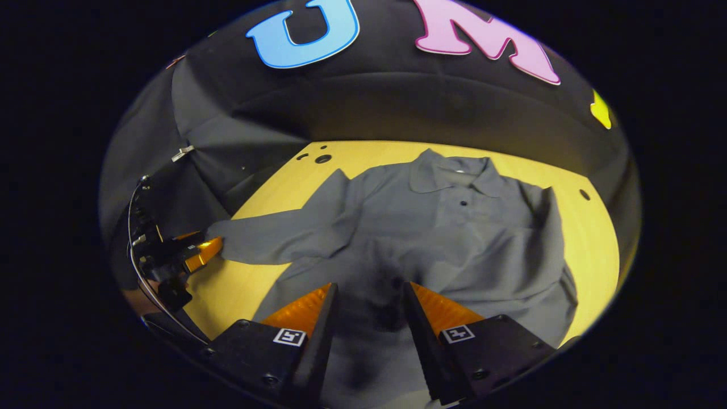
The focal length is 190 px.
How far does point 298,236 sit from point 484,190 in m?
0.381

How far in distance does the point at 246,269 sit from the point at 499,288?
0.414 meters

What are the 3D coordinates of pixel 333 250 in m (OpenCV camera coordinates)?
(-0.050, 0.074, 0.279)

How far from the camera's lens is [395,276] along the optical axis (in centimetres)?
22.8

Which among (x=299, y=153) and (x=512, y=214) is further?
(x=299, y=153)

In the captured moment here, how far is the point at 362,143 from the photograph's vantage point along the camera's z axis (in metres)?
0.553

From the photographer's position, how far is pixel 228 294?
23.3 cm

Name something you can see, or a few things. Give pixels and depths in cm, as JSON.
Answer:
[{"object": "grey collared garment", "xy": [454, 244], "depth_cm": 24.7}]

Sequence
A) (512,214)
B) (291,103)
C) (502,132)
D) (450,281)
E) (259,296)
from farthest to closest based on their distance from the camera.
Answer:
(291,103)
(502,132)
(512,214)
(259,296)
(450,281)

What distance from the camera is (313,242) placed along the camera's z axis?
28.3 centimetres

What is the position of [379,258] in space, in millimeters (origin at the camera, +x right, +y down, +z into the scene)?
(21, 81, 253)

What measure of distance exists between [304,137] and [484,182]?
0.581m

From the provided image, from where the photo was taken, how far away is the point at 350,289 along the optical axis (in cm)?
22.6

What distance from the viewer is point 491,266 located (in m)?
0.202

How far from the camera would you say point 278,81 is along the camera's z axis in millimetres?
331

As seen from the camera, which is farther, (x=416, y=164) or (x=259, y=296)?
(x=416, y=164)

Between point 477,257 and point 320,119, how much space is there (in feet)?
1.804

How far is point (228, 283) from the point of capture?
25.1cm
